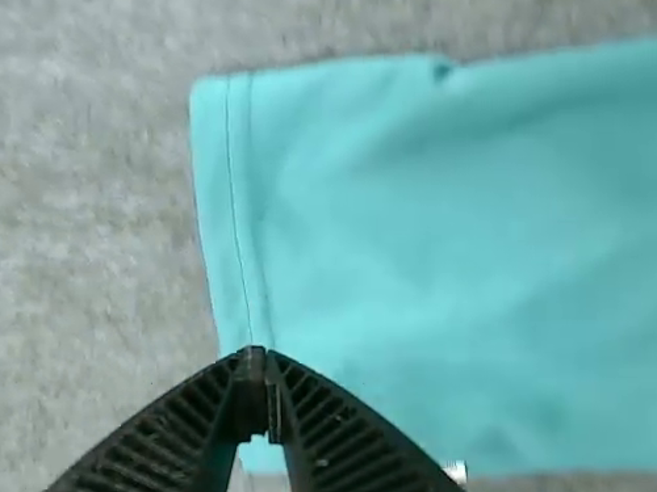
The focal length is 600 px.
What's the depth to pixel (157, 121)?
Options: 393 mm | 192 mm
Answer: 192 mm
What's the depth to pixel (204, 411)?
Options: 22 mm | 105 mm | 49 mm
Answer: 105 mm
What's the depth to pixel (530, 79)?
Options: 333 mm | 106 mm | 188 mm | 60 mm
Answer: 188 mm
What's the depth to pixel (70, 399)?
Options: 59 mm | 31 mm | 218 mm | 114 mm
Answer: 218 mm
